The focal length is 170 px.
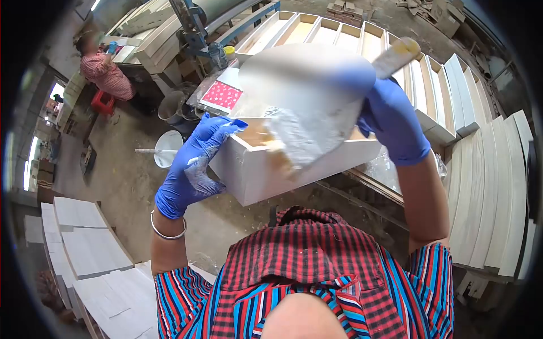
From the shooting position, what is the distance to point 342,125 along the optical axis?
0.540ft

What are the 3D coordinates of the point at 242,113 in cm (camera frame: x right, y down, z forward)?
(-14.6, -29.3, 72.0)

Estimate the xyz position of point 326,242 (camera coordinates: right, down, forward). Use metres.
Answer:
(0.077, 0.095, 0.242)

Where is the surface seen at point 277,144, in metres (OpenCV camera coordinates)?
(0.002, -0.040, 0.195)

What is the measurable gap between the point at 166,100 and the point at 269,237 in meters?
1.564

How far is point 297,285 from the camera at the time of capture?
18.8 cm

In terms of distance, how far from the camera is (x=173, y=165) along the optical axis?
8.11 inches

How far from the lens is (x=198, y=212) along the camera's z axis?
4.049 feet

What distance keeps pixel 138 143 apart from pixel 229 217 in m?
1.450

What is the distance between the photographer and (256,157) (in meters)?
0.183

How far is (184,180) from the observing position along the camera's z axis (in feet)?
0.659

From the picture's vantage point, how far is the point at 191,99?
78.6 centimetres

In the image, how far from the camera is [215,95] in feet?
2.517

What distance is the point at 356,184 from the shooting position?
109.3 cm

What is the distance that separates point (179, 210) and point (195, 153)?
0.094m
